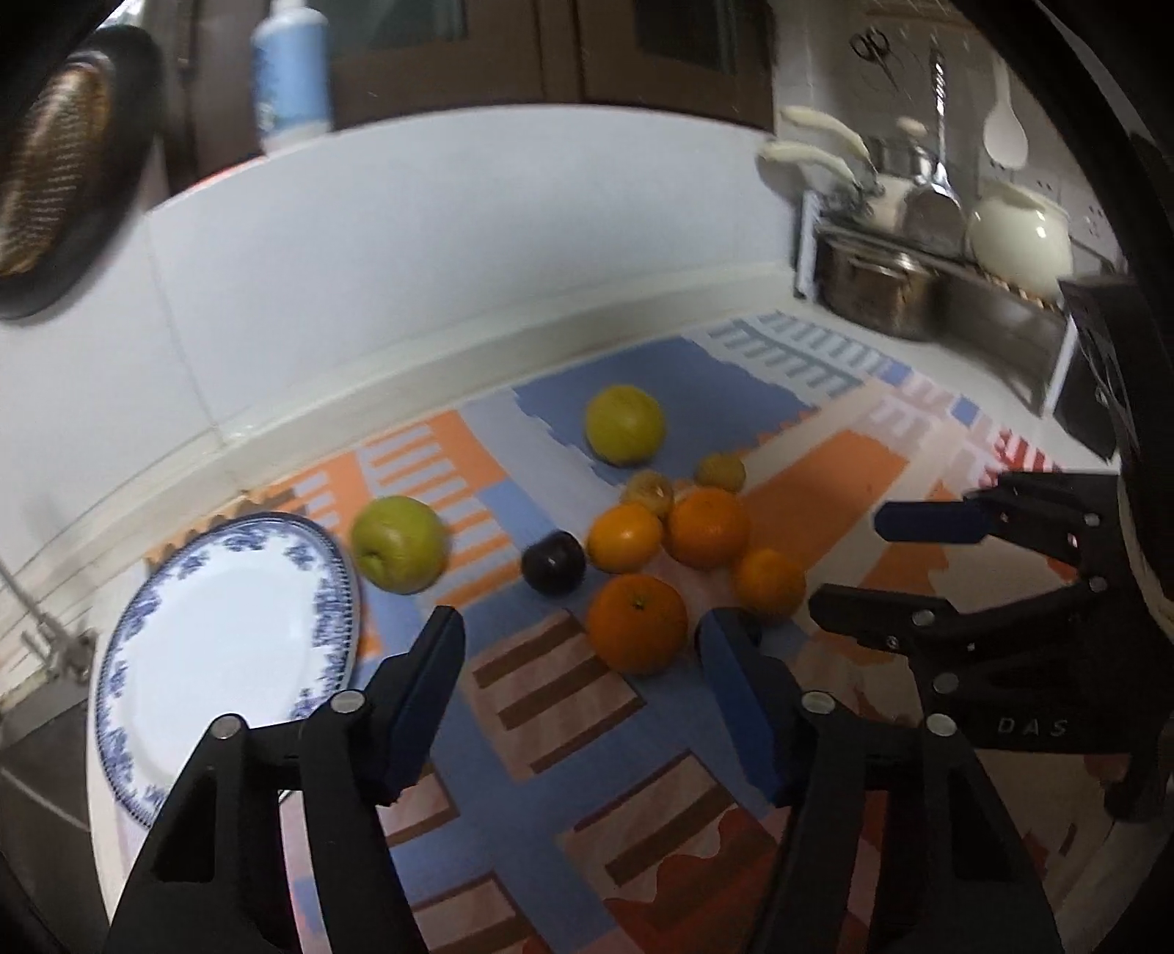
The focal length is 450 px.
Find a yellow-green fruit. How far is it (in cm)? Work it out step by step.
Position in the image: (626, 424)
Edges: (583, 425), (666, 425)
Apparent size = 666 - 583 = 83 px
True size: about 5.0 cm
Distance = focal length * true size / apparent size = 450 * 5.0 / 83 = 27.1 cm
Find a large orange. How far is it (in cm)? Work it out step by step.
Position in the image: (637, 624)
Edges: (601, 589), (676, 659)
Apparent size = sqrt((676 - 601)^2 + (659 - 589)^2) = 103 px
True size: about 4.1 cm
Distance = focal length * true size / apparent size = 450 * 4.1 / 103 = 17.9 cm
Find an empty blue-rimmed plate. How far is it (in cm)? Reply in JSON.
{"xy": [221, 646], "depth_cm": 18.4}
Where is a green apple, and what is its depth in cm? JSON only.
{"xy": [400, 544], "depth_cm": 19.5}
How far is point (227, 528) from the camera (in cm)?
24.6
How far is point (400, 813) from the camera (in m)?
0.133
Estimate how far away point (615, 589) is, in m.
0.175
